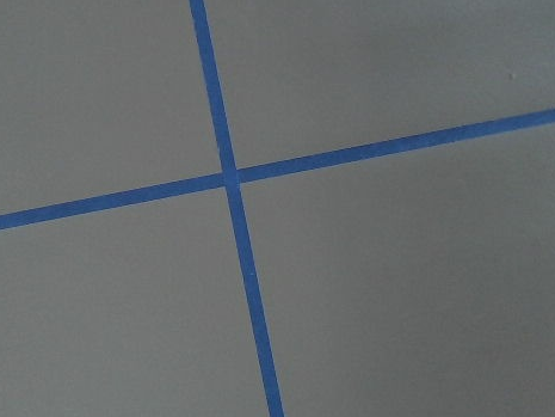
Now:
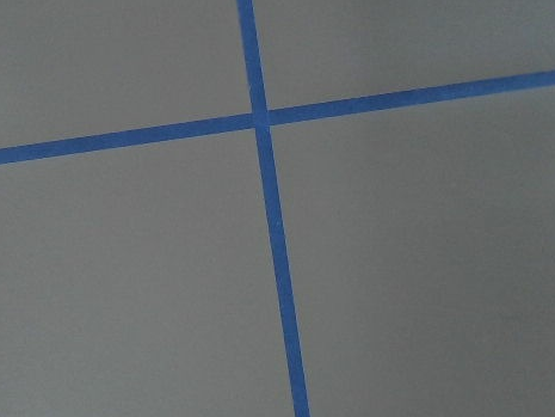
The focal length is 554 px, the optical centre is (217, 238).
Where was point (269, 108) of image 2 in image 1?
[237, 167]
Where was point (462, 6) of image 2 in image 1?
[412, 65]
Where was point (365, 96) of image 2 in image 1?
[327, 151]
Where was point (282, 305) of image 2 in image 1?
[260, 351]
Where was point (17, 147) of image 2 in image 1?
[5, 215]
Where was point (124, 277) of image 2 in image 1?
[110, 332]
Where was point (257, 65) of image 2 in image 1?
[224, 128]
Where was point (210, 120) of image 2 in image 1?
[184, 181]
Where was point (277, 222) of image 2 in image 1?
[251, 273]
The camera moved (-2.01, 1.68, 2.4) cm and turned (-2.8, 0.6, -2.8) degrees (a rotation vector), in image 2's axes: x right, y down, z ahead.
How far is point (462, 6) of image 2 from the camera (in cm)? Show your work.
In image 1: (412, 65)
Lens distortion: small
Corrected for the turn = (412, 65) rotated by (2.8, -0.6, 2.8) degrees = (418, 45)
Disparity in x = 418 − 462 = -44 px
Pixels from centre = 418 − 217 = 201 px
Depth = (focal length × move right − pixels from centre × move ahead) / disparity = (554 × (-2.01) − 201 × 2.4) / (-44) = (-1113.54 − 482.4) / (-44) = -1595.94 / (-44) = 36.3 cm
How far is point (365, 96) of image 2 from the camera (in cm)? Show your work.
In image 1: (327, 151)
Lens distortion: small
Corrected for the turn = (327, 151) rotated by (2.8, -0.6, 2.8) degrees = (327, 129)
Disparity in x = 327 − 365 = -38 px
Pixels from centre = 327 − 217 = 110 px
Depth = (focal length × move right − pixels from centre × move ahead) / disparity = (554 × (-2.01) − 110 × 2.4) / (-38) = (-1113.54 − 264) / (-38) = -1377.54 / (-38) = 36.3 cm
